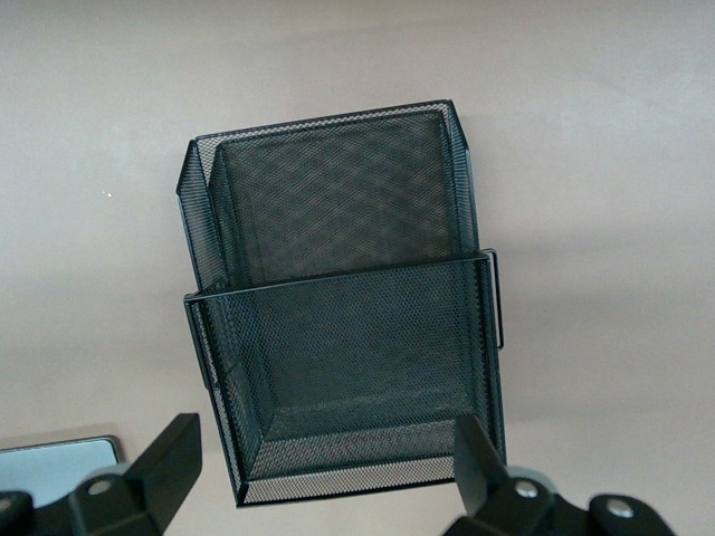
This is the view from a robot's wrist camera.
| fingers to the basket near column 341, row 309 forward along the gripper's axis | 34 cm |
